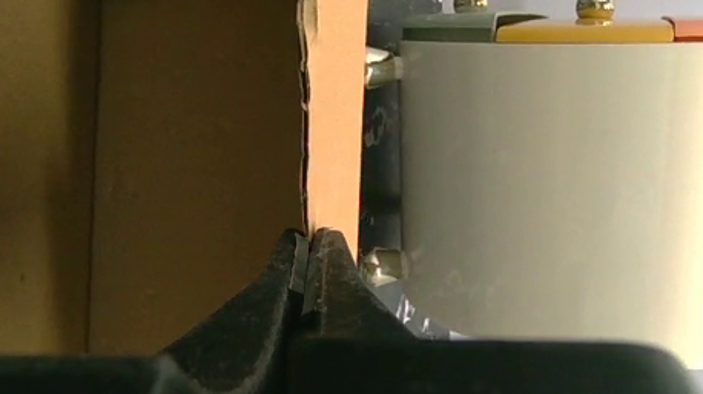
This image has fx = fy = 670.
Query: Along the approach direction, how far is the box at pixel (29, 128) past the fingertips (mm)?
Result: 38mm
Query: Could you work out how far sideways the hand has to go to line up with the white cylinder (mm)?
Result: 134mm to the right
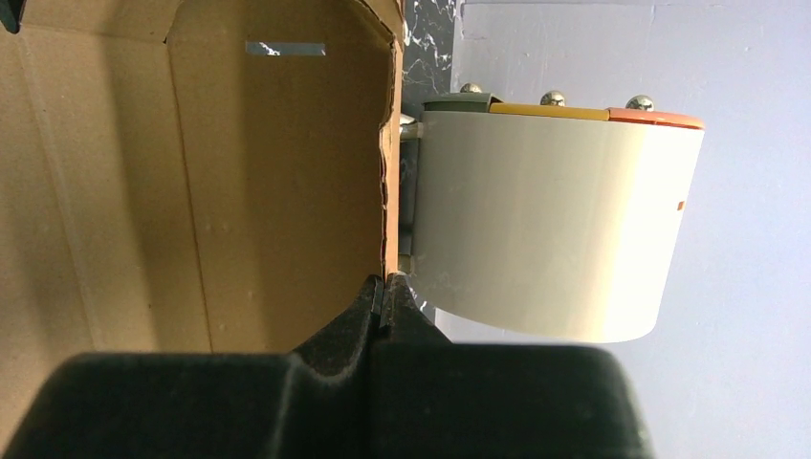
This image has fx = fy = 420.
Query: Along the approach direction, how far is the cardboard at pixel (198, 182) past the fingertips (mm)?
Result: 47mm
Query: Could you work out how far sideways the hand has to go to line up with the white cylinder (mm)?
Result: 112mm to the right
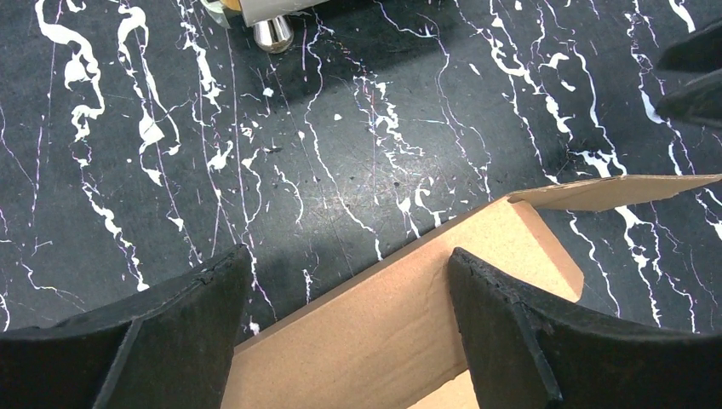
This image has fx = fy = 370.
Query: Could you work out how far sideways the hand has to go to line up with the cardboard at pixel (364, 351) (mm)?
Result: 6mm to the right
